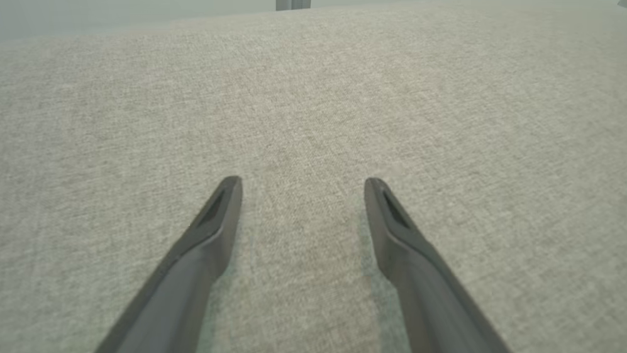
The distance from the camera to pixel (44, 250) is 0.090 metres.
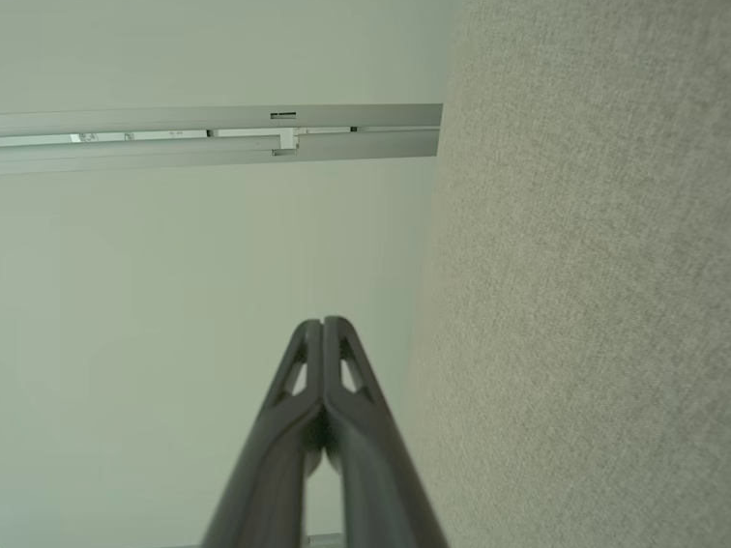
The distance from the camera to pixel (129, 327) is 0.734 metres.
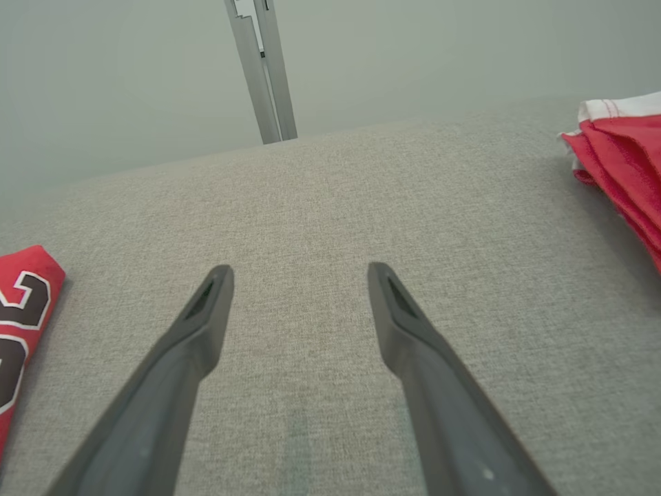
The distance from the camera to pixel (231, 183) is 0.312 metres.
